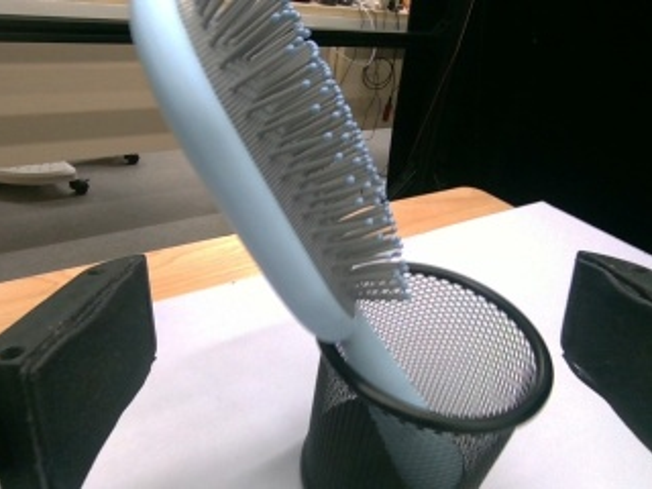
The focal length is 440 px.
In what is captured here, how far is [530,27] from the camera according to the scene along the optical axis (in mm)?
1273

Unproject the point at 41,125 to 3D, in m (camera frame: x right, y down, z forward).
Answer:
(-0.736, -0.308, 1.113)

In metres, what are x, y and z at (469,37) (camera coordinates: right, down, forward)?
(0.399, -0.576, 1.238)

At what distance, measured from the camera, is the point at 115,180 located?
5.924 ft

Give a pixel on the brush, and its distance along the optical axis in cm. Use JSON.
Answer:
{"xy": [278, 174], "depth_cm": 10.9}

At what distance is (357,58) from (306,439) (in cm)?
148.7

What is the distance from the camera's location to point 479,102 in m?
1.38

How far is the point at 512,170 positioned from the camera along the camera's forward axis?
4.618 ft

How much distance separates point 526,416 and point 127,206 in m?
1.71

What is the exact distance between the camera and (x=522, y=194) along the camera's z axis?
54.80 inches

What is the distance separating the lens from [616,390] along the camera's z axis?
0.268ft

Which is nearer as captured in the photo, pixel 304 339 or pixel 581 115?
pixel 304 339

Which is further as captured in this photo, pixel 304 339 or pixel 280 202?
pixel 304 339

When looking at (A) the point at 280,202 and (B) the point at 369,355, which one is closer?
(A) the point at 280,202

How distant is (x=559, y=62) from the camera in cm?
121.6

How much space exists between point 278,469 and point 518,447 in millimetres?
132

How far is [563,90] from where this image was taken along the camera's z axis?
1.22 m
